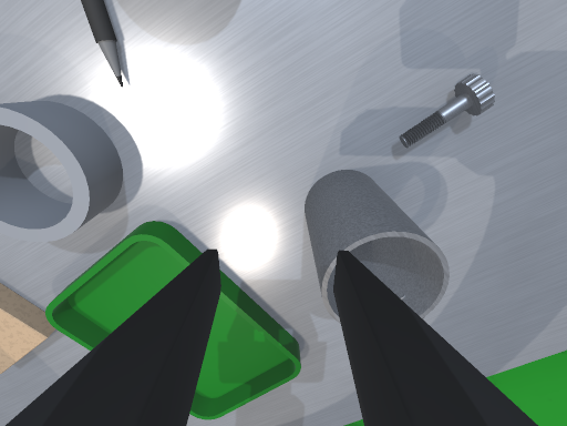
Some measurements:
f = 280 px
Operator: Is the mug at pixel column 361, row 220 more in the foreground than the bolt at pixel column 468, row 98? True or false?
Robot: true
Operator: Work out how far the spot at column 496, row 245 is from the camera's viewpoint.
Robot: Roughly 281 mm.
Operator: What depth would a depth sensor at the camera report for the tray at pixel column 232, row 338?
Robot: 325 mm or so.
Operator: Which has the larger distance to the camera, the spot at column 299, row 314 or the spot at column 86, row 241?
Robot: the spot at column 299, row 314
Operator: What is the depth value of the spot at column 44, row 131?
Robot: 181 mm.
Operator: Report the depth value at the spot at column 163, row 171.
Robot: Approximately 243 mm.
Operator: What depth does the camera see the spot at column 277, row 352 at?
Robot: Roughly 336 mm from the viewpoint.
Operator: Compute the depth of the spot at column 533, row 251 in camera coordinates.
Robot: Depth: 285 mm.
